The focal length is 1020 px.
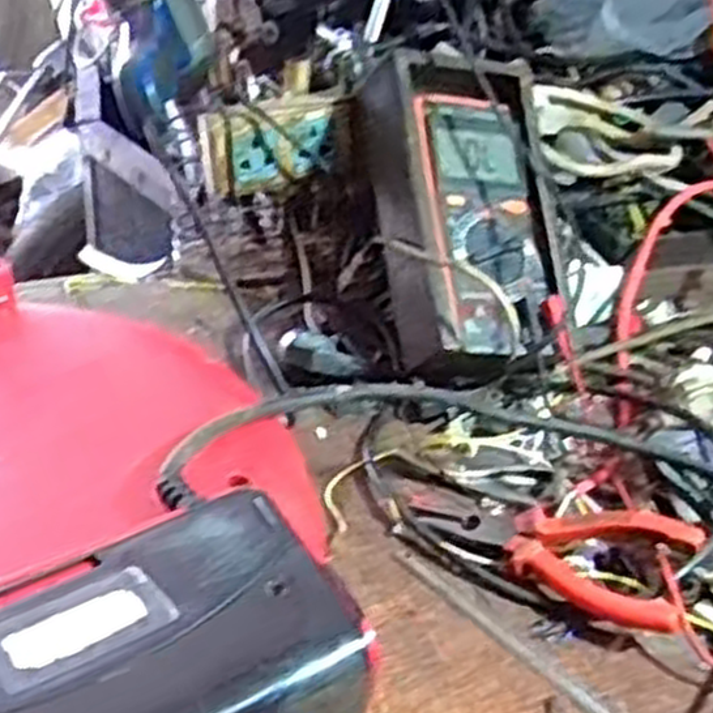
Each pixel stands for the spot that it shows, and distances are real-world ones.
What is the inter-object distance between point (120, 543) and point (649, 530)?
293 mm

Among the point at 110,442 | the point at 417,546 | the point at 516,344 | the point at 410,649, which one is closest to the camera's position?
the point at 110,442

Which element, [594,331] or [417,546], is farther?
[594,331]

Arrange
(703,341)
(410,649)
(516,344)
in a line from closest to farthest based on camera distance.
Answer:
(410,649), (516,344), (703,341)

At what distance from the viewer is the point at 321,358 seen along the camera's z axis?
0.65m

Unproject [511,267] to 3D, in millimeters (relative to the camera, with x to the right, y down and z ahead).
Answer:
(96, -55, 676)

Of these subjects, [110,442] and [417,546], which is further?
[417,546]

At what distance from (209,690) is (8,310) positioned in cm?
30.8

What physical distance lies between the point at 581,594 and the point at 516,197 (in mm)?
286

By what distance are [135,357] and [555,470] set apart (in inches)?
9.74

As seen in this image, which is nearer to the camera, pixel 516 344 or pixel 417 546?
pixel 417 546

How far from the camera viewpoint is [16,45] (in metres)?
2.35

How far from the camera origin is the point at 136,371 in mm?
476

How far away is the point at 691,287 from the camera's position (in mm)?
800

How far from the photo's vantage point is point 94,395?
1.485ft

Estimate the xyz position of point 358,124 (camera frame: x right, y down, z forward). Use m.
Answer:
(-0.001, -0.158, 0.727)

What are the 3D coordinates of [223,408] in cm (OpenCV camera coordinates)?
(-5.9, 2.3, 45.0)

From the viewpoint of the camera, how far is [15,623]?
29.3cm

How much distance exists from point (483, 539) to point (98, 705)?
0.30 metres

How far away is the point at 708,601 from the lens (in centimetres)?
51.9

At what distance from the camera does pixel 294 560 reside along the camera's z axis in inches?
12.81

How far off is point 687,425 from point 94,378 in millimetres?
335

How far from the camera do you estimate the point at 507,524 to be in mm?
536
